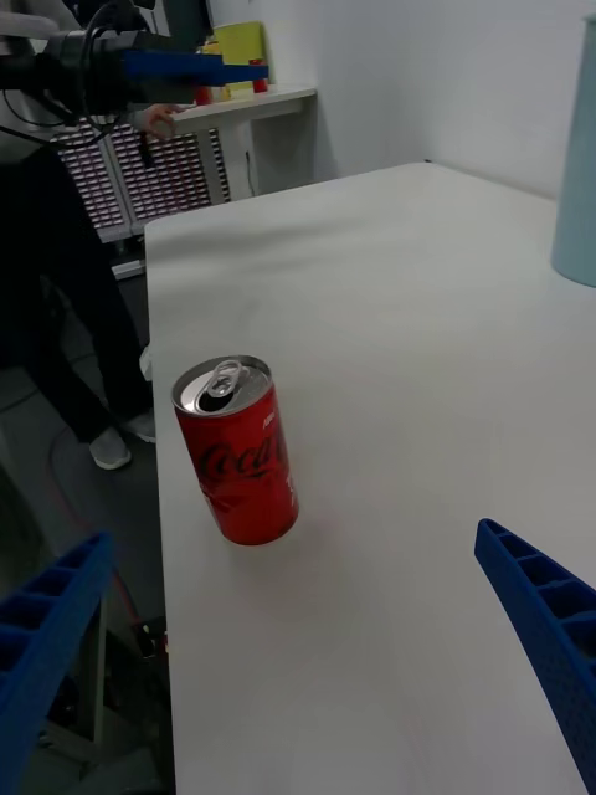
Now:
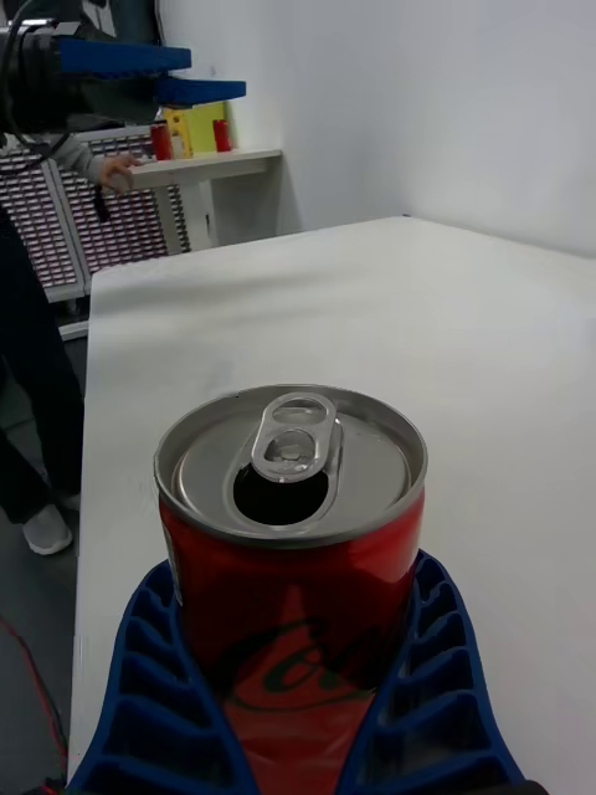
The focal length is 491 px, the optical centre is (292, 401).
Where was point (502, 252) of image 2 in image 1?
[502, 201]
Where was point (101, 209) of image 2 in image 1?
[145, 155]
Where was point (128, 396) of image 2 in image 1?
[182, 328]
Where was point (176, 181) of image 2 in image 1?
[216, 125]
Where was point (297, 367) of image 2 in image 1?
[308, 305]
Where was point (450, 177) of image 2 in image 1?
[467, 124]
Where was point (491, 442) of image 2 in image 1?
[436, 359]
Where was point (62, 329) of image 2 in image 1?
[115, 269]
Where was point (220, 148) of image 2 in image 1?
[256, 89]
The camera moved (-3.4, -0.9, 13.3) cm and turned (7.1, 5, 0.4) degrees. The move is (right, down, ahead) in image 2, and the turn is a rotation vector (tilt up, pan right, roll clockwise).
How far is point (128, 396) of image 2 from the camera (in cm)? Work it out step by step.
In image 1: (182, 328)
Lens distortion: small
Corrected for the turn = (182, 328) rotated by (-7.1, -5, -0.4) degrees = (137, 389)
Shift in x = 137 − 128 = 9 px, too small to triangulate
Estimated depth ≈ 39.7 cm
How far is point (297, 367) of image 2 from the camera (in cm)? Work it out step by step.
In image 1: (308, 305)
Lens distortion: small
Corrected for the turn = (308, 305) rotated by (-7.1, -5, -0.4) degrees = (265, 367)
Shift in x = 265 − 297 = -32 px
Pixels from centre = 265 − 292 = -27 px
Depth = (focal length × move right − pixels from centre × move ahead) ÷ shift = (491 × (-3.4) − (-27) × 13.3) ÷ (-32) = (-1669.4 − (-359.1)) ÷ (-32) = -1310.3 ÷ (-32) = 40.9 cm
